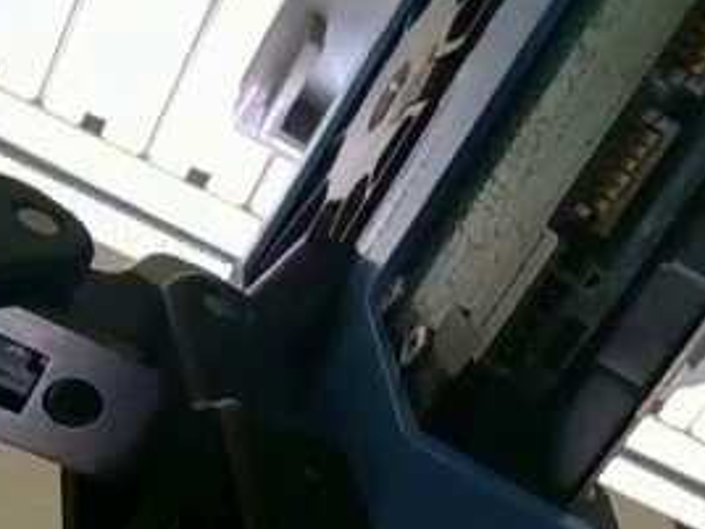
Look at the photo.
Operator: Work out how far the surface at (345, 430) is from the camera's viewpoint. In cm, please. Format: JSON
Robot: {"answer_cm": 11.7}
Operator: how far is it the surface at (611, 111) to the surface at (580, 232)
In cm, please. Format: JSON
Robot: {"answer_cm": 1.3}
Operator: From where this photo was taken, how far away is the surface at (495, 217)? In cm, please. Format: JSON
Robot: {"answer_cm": 12.4}
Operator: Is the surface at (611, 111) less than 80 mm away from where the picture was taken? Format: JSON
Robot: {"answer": false}
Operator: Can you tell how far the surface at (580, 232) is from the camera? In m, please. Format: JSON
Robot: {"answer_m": 0.114}
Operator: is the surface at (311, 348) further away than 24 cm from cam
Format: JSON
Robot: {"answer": false}
